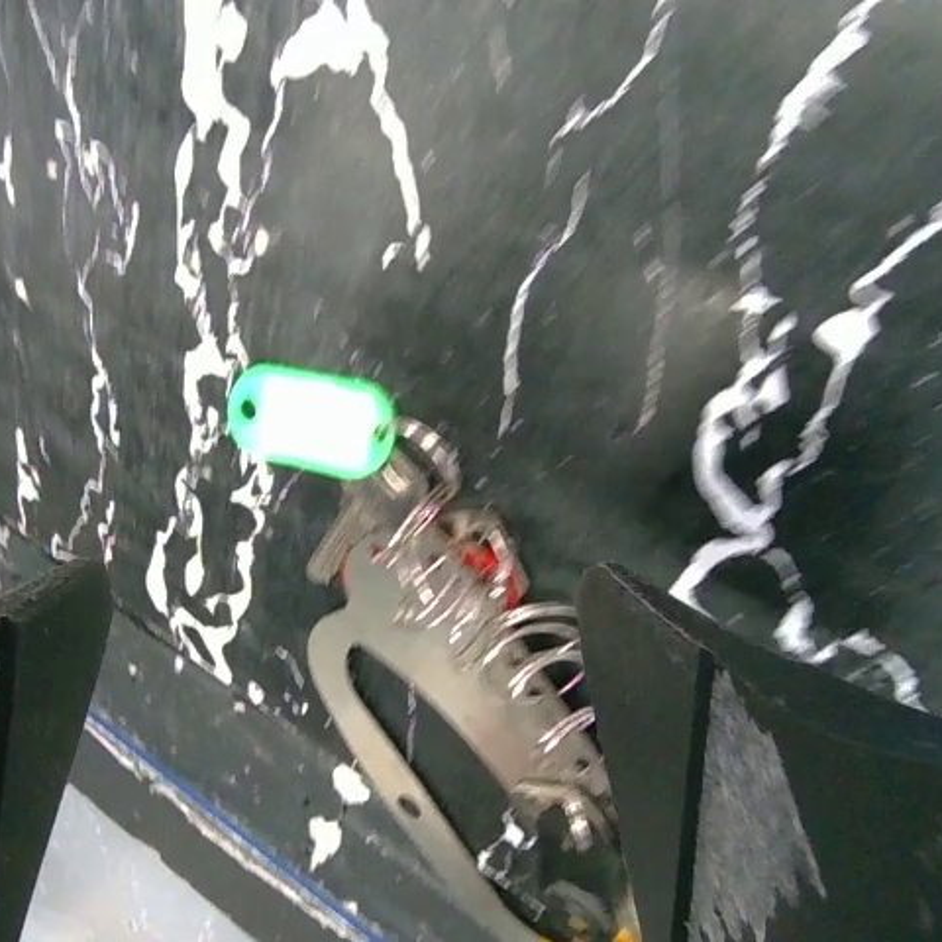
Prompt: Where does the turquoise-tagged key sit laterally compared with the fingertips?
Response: For the turquoise-tagged key: 0.3 inches to the left.

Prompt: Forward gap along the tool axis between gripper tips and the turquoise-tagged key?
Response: 2.3 inches ahead.

